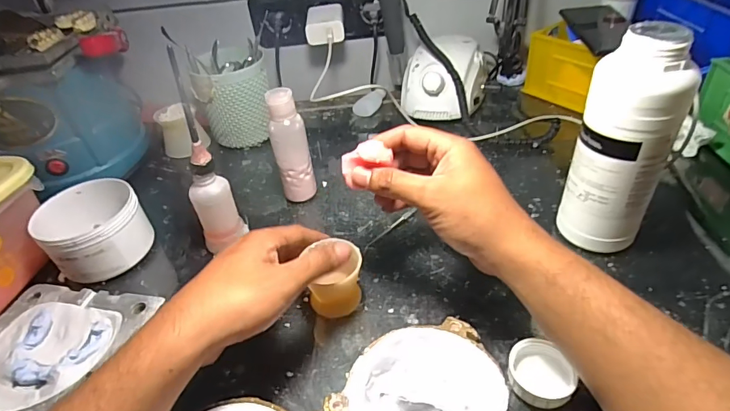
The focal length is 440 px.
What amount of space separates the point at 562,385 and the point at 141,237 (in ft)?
1.309

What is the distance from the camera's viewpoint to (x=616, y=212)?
0.367 meters

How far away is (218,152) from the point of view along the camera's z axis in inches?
23.95

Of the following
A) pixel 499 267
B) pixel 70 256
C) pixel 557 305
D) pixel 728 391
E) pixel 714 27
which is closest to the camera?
pixel 728 391

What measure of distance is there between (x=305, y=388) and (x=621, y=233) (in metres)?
0.297

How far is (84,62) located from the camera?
1.589ft

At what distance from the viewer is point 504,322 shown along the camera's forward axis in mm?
352

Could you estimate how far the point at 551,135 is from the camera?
53.7cm

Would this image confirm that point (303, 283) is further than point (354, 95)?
No

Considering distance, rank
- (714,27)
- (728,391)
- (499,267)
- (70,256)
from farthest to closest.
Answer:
(714,27)
(70,256)
(499,267)
(728,391)

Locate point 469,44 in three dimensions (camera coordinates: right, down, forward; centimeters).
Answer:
(14.9, -23.1, 62.8)

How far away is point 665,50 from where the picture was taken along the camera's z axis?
0.292 metres

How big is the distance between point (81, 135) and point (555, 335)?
52.6 cm

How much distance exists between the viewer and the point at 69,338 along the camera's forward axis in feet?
1.097

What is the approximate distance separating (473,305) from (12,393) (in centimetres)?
34.2

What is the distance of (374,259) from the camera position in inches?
16.51

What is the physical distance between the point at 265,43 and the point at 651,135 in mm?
543

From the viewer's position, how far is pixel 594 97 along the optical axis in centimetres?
34.2

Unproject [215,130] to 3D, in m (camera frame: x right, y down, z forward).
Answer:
(-0.201, -0.101, 0.589)

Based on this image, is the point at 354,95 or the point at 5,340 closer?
the point at 5,340

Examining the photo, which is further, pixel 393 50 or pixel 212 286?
pixel 393 50

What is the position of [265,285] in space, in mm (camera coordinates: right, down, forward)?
(-66, 53, 289)

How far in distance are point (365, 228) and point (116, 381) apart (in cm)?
26.8
